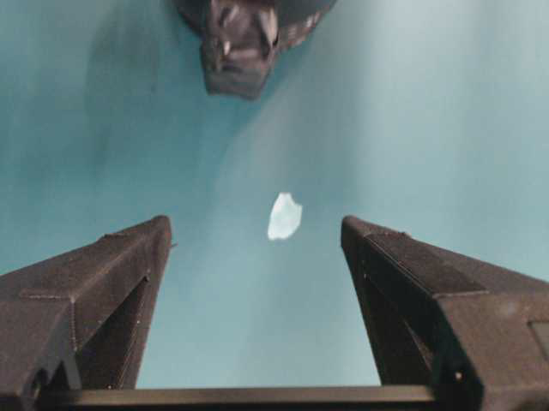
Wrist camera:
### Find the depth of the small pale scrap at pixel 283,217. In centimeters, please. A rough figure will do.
The depth is 21 cm.

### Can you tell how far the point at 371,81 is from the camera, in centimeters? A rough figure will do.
That's 22 cm.

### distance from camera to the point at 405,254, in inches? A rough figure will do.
Roughly 5 in from the viewpoint.

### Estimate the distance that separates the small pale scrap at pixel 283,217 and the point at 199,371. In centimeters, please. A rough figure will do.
Around 6 cm, point to point.

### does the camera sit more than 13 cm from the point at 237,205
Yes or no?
Yes

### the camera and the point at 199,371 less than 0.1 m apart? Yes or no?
No

